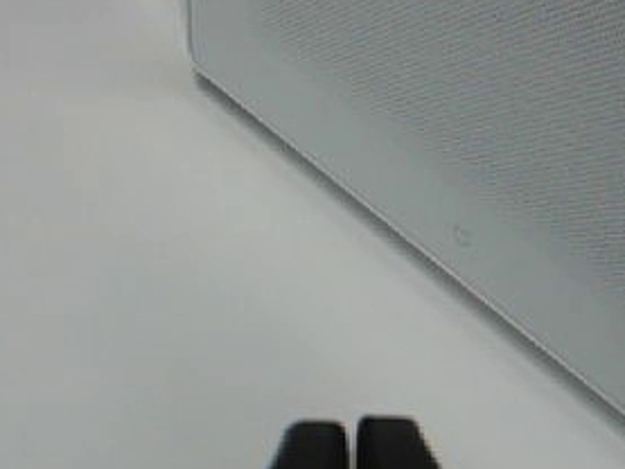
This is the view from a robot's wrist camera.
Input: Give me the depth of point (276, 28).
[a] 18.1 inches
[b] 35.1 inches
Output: a
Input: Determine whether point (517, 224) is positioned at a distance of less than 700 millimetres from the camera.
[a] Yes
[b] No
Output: a
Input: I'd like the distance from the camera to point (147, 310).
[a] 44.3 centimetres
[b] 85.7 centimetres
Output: a
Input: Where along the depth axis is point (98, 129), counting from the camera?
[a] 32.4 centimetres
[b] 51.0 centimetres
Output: b
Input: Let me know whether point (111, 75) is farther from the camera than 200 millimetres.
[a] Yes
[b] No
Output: a
